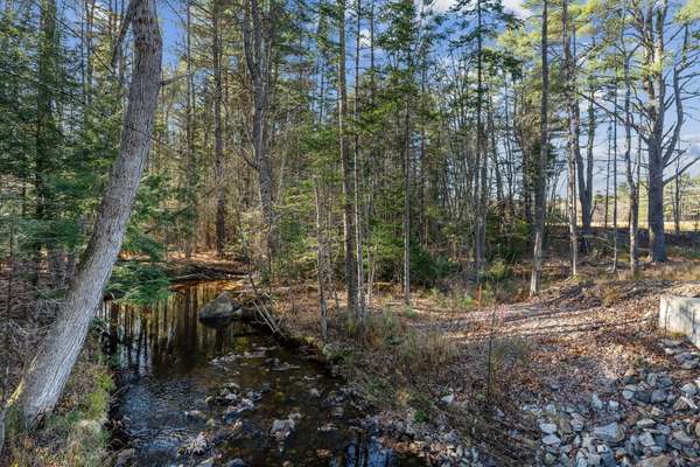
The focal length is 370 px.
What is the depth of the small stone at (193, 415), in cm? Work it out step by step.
Edge pixels: (184, 414), (205, 414)
Real size ≈ 31.4 cm
Size in the image = 205 - 184 = 21 px
Distance from the camera = focal length · real size / size in the image = 370 · 31.4 / 21 = 553.2 cm
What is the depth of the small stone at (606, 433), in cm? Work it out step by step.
Edge pixels: (592, 433), (624, 433)
Real size ≈ 38.9 cm
Size in the image = 624 - 592 = 32 px
Distance from the camera = focal length · real size / size in the image = 370 · 38.9 / 32 = 449.8 cm
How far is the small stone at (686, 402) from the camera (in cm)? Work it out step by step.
Edge pixels: (673, 405), (699, 407)
Real size ≈ 33.5 cm
Size in the image = √((699 - 673)² + (407 - 405)²) = 26 px
Distance from the camera = focal length · real size / size in the image = 370 · 33.5 / 26 = 476.7 cm
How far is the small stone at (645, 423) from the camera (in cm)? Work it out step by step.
Edge pixels: (635, 425), (656, 422)
Real size ≈ 25.3 cm
Size in the image = √((656 - 635)² + (425 - 422)²) = 21 px
Distance from the camera = focal length · real size / size in the image = 370 · 25.3 / 21 = 445.8 cm
